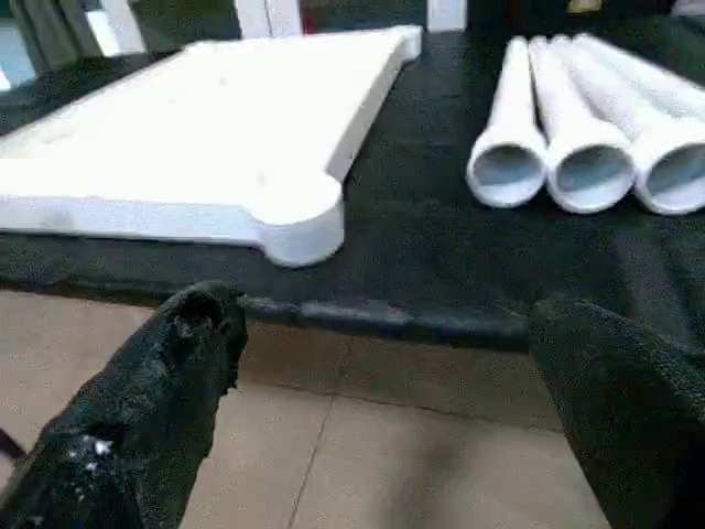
> How much distance lies between the surface at (151, 503) and the surface at (183, 209), point to point in mm?
292 millimetres
> Give the 3D distance separating the surface at (122, 362) and the surface at (163, 432). (Unit: mm)
14 millimetres
> camera to the surface at (151, 503) distance pls
(Unit: mm)
65 millimetres
> Estimate how far from the lens the surface at (360, 182) is. (Unit: mm)
398 millimetres
> Given the surface at (163, 432) and the surface at (183, 209), return the one closer to the camera.
the surface at (163, 432)
> Which sits further from the lens, the surface at (122, 362) or the surface at (26, 235)?
the surface at (26, 235)
